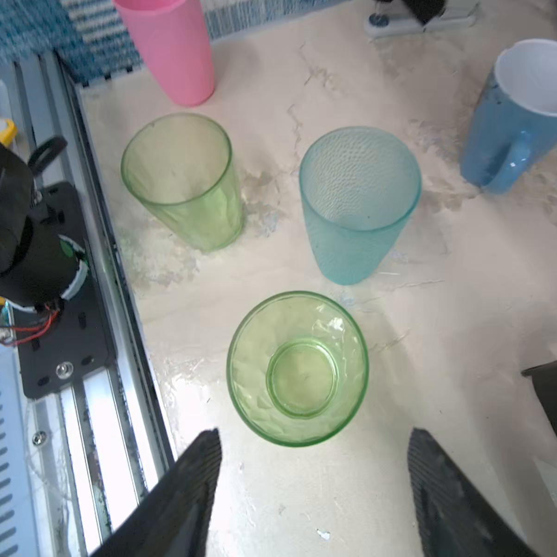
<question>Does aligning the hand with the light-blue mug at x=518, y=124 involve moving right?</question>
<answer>Yep.</answer>
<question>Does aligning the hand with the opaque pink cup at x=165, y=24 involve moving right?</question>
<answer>Nope.</answer>
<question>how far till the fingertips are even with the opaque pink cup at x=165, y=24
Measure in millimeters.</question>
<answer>302</answer>
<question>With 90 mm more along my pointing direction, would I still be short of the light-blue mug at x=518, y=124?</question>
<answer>Yep.</answer>
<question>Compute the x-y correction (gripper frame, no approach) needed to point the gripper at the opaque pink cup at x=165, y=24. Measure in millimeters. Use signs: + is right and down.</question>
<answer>[-144, -155]</answer>
